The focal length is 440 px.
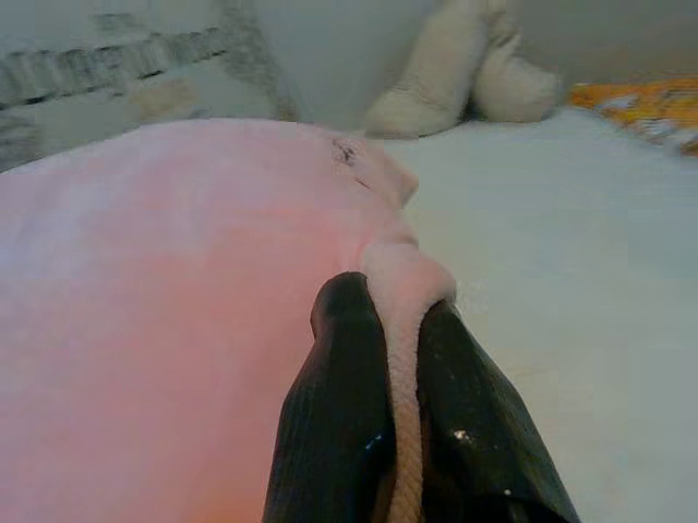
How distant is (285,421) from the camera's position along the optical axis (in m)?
0.06

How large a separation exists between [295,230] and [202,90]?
2.684 ft

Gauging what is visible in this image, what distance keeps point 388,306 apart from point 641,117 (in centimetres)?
113.0

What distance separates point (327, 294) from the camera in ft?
0.27

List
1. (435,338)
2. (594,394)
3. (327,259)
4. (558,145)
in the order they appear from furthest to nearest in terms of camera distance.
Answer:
1. (558,145)
2. (594,394)
3. (327,259)
4. (435,338)

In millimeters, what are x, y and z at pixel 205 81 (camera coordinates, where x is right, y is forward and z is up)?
(-279, 874, 348)

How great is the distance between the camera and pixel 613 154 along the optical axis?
0.82 metres

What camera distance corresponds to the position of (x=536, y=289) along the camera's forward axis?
1.586 ft

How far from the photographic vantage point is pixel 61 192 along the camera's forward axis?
7.57 inches

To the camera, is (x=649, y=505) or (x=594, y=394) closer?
(x=649, y=505)

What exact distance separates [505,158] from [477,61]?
0.34m

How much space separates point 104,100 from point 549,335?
2.083ft

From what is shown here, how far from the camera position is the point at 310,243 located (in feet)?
0.46

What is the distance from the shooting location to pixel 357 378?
0.06m

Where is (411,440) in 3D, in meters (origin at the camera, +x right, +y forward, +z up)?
(0.009, 0.061, -0.025)

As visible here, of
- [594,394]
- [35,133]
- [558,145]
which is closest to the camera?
[594,394]

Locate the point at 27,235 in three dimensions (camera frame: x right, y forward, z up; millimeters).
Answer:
(-123, 171, 9)

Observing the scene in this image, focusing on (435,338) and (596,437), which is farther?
(596,437)

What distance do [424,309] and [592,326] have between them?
0.42m

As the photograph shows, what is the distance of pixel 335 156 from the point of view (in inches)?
8.02

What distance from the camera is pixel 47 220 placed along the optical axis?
6.98 inches
